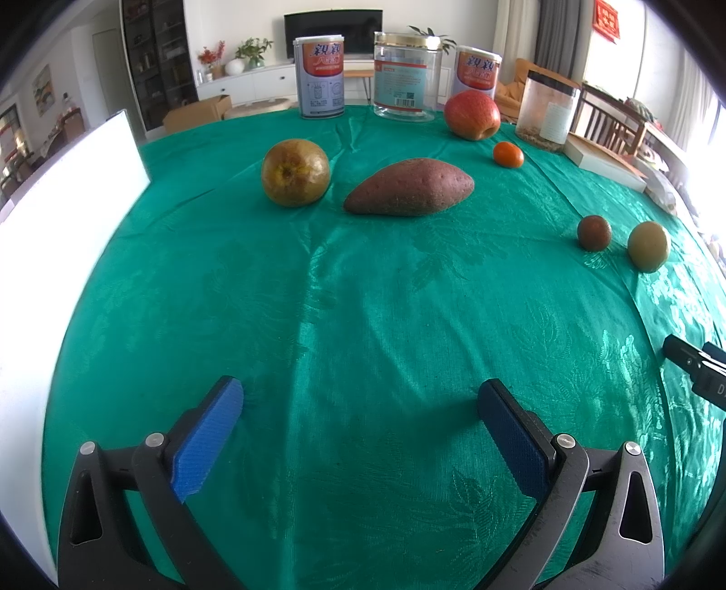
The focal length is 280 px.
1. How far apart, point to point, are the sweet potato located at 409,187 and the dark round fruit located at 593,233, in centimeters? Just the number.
14.8
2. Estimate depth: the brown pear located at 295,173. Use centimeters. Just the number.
15.7
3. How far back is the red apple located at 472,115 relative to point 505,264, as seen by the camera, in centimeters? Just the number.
8.5
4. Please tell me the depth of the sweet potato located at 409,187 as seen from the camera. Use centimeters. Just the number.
15.5
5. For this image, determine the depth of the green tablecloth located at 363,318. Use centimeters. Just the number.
13.1
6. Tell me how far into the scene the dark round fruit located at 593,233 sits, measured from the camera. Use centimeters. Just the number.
15.2
